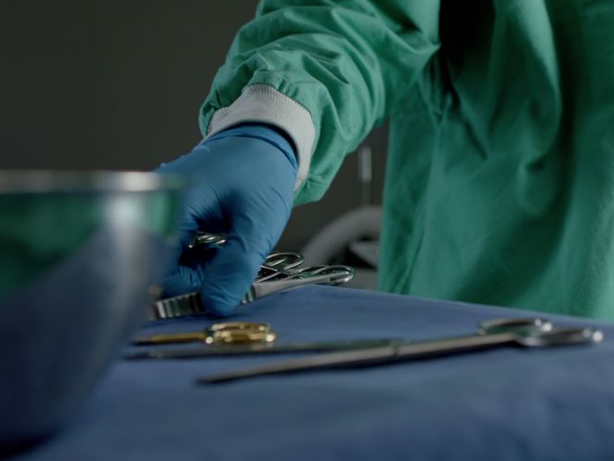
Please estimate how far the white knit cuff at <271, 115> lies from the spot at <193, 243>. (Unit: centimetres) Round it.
15 centimetres
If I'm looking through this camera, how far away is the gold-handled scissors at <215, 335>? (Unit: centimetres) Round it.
84 centimetres
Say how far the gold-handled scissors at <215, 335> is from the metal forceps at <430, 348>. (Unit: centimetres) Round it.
16 centimetres
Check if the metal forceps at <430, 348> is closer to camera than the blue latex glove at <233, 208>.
Yes
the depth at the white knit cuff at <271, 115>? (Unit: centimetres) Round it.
117 centimetres
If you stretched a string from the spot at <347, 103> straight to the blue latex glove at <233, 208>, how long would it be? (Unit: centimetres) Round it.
22 centimetres
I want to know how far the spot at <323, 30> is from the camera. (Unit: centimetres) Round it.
128 centimetres
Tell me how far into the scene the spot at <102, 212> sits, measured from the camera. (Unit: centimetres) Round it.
63 centimetres
